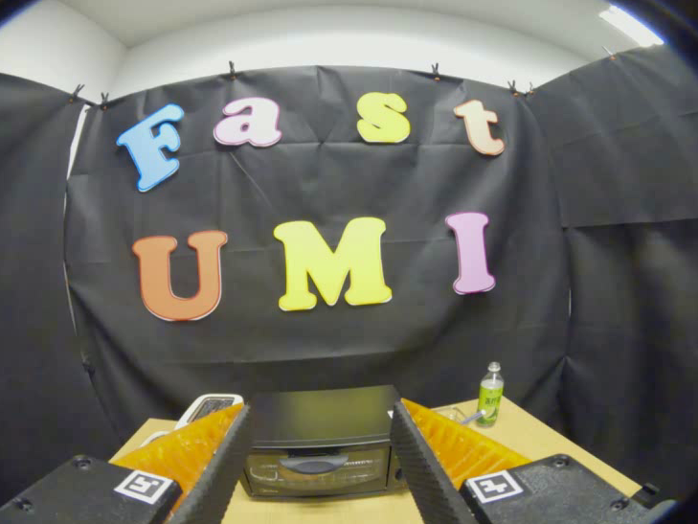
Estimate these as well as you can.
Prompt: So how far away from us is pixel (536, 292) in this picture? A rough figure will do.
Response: 1027 millimetres

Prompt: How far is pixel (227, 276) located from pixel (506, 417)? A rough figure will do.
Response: 950 millimetres

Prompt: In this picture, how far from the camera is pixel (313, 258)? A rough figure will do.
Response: 944 millimetres

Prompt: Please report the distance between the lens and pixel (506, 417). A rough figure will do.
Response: 670 millimetres

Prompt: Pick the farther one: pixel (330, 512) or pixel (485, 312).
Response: Pixel (485, 312)

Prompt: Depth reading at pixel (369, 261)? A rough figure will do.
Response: 970 millimetres

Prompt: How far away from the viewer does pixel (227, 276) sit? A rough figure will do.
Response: 883 millimetres

